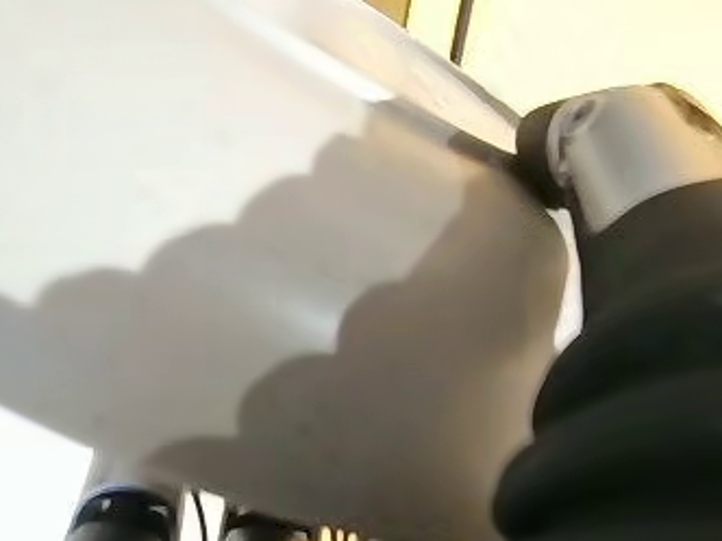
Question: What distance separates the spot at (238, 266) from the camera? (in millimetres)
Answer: 77 millimetres

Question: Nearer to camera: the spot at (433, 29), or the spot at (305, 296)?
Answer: The spot at (305, 296)

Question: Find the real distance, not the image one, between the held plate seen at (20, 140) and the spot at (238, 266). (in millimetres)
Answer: 28 millimetres

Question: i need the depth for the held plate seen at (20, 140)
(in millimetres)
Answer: 73 millimetres

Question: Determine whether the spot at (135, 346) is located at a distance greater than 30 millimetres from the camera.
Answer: Yes

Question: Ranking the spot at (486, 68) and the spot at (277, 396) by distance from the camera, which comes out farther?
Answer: The spot at (486, 68)

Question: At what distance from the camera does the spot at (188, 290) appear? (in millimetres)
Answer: 76 millimetres

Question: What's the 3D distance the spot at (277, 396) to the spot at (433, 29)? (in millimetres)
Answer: 336 millimetres

